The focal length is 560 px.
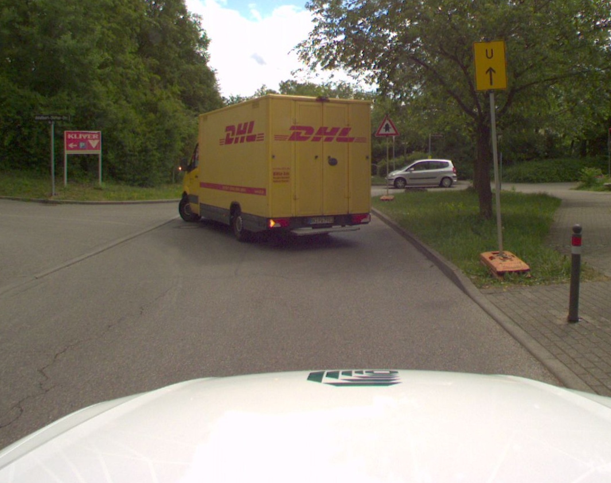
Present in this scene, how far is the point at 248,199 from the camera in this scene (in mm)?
10378

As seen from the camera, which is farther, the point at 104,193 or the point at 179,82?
the point at 179,82

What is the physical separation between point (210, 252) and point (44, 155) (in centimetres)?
1433

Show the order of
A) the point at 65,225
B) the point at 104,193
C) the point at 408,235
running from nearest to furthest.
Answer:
1. the point at 408,235
2. the point at 65,225
3. the point at 104,193

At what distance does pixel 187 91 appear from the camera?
98.7 feet

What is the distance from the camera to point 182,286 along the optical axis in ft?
23.8

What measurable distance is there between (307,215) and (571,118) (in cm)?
1209

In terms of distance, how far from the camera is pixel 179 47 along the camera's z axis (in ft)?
116

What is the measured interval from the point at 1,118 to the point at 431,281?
18.3m

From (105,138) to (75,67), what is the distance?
2.82 m

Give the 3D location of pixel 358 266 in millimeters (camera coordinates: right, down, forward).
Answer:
(782, 342, 8175)

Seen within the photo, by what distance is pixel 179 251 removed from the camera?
10.1 m

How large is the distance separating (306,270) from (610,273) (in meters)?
3.95

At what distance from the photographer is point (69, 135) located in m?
20.0

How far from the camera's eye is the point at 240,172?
10.7m

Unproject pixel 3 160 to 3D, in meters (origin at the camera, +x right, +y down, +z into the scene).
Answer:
(-11.05, -3.00, 21.09)

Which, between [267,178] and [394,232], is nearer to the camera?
[267,178]

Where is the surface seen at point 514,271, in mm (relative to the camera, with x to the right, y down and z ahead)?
(2589, 360, 6809)

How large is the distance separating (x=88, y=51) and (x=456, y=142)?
22.8m

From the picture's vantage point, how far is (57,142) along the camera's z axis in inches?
831

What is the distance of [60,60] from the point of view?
64.3ft

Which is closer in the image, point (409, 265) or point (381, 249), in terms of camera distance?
point (409, 265)

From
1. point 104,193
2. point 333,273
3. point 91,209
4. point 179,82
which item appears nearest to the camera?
point 333,273
